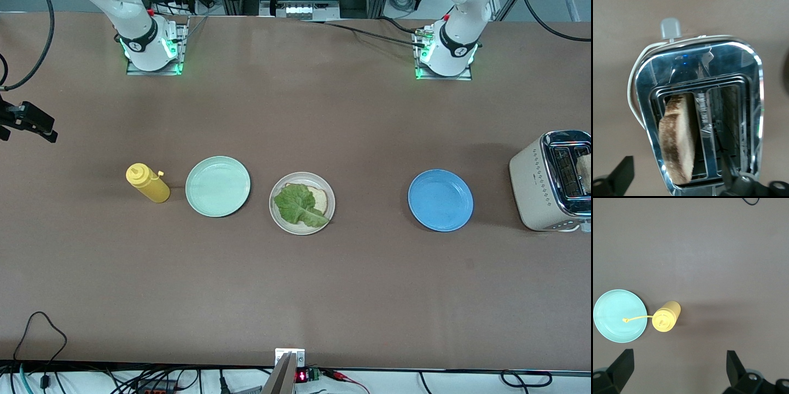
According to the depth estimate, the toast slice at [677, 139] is one hundred sixty-two millimetres from the camera.
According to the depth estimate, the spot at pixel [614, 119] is three hundred eighty-nine millimetres from the camera.
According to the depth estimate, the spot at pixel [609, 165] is four hundred forty millimetres from the camera.
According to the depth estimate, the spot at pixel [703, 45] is one hundred sixty-eight millimetres from the camera.
